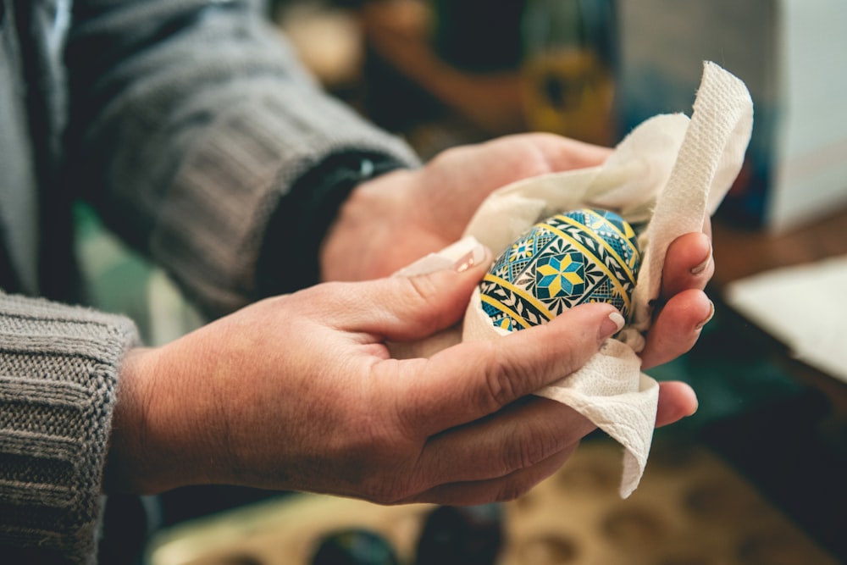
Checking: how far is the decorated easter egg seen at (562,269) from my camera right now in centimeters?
That's 31.9 centimetres.
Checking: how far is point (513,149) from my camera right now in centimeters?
That's 39.9 centimetres.
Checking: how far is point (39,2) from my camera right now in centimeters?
That's 43.1 centimetres.
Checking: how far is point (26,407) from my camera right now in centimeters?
That's 32.3 centimetres.
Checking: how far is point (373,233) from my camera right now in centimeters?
That's 44.6 centimetres.
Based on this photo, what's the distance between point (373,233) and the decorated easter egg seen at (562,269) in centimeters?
approx 14.6 centimetres
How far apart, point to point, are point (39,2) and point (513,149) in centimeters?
Around 22.7 centimetres.
